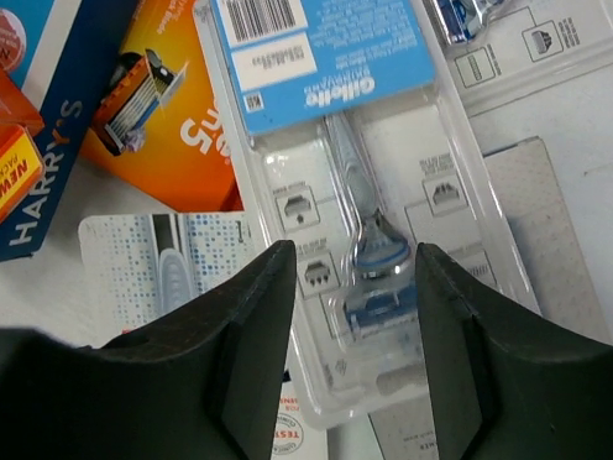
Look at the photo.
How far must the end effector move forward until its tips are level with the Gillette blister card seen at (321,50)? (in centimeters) 8.6 cm
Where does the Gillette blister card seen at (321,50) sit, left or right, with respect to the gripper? Left
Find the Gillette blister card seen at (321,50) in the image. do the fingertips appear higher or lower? Lower
